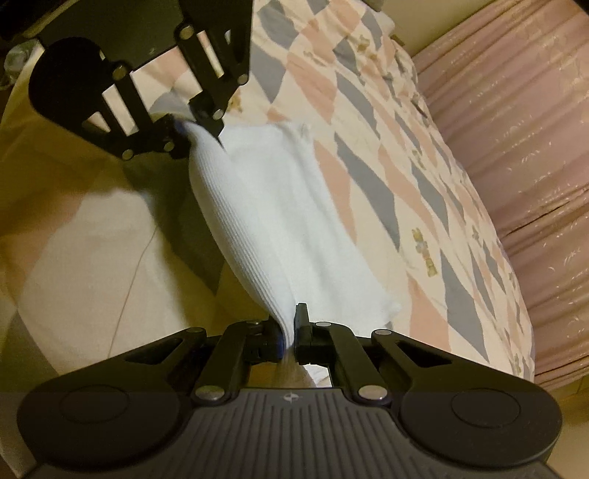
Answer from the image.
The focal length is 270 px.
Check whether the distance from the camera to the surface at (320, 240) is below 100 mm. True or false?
false
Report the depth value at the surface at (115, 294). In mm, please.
approximately 133 mm
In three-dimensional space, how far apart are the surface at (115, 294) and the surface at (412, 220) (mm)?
approximately 414 mm
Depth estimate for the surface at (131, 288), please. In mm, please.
approximately 141 mm
